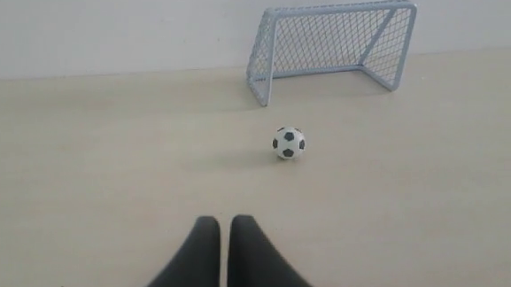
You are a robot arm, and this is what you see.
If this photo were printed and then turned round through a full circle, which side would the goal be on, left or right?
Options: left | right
right
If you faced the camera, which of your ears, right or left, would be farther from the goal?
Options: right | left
right
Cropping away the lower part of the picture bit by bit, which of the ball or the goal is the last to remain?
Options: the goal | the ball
the goal
